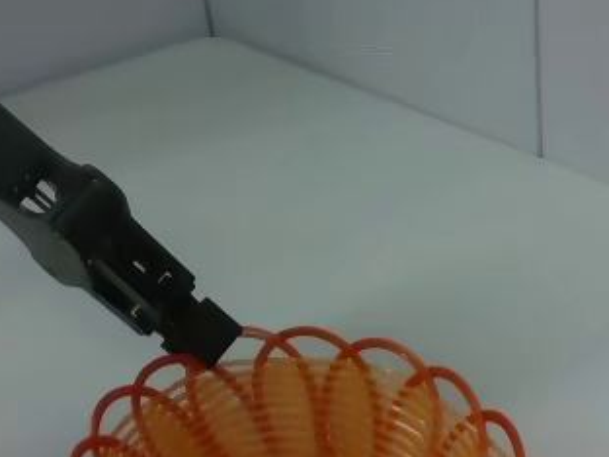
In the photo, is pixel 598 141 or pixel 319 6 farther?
pixel 319 6

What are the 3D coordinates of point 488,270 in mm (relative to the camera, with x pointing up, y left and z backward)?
(-20, -87, -557)

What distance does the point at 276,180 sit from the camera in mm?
689

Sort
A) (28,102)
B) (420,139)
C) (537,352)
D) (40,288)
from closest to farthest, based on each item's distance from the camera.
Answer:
(537,352) → (40,288) → (420,139) → (28,102)

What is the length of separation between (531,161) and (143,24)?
1.301ft

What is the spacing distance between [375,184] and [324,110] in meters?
0.133

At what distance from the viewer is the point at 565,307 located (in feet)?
1.701

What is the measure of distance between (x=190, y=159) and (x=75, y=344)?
0.718 ft

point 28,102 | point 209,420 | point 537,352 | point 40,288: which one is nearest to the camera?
point 209,420

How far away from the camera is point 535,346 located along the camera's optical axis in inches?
19.40

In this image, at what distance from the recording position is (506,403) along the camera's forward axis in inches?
18.10

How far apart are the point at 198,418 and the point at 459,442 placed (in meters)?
0.099

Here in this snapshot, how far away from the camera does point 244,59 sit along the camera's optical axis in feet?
2.985

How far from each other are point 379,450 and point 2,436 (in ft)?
0.559

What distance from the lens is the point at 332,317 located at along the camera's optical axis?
1.763 ft

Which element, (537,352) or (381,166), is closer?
(537,352)

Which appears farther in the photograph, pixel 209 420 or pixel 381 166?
pixel 381 166

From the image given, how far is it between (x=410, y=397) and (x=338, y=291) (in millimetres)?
157

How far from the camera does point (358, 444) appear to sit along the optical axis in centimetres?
41.7

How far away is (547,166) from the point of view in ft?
2.141

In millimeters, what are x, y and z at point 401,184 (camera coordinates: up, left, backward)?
(24, -54, -659)

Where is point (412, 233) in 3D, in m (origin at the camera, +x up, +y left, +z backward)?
(-0.003, -0.055, -0.604)

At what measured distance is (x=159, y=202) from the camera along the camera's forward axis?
0.686 m
